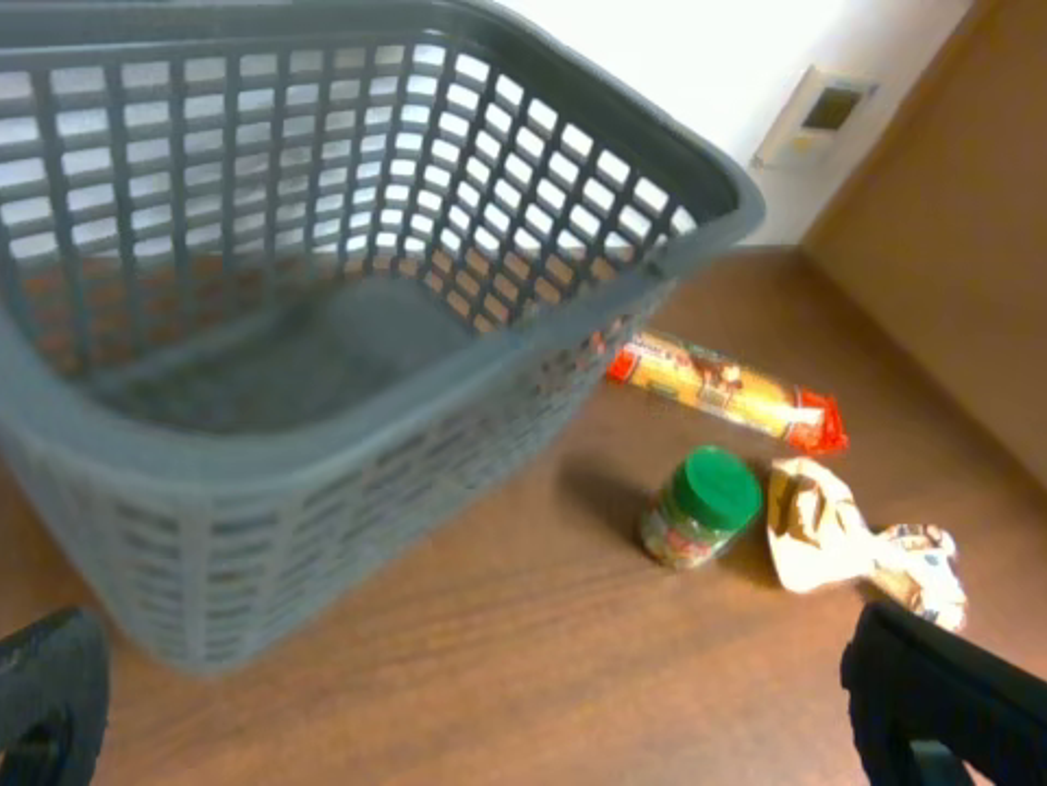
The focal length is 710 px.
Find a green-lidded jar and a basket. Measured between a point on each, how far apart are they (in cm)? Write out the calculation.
Green-lidded jar: at (707, 505), depth ≈ 52.7 cm
Basket: at (286, 236), depth ≈ 55.8 cm
Difference across the image ≈ 38.3 cm
Depth difference = 55.8 - 52.7 = 3.1 cm
Straight-line distance = √(difference across the image² + depth difference²) = √(38.3² + 3.1²) = 38.4 cm
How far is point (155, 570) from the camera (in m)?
0.257
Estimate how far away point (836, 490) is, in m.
0.648
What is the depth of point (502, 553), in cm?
53.8
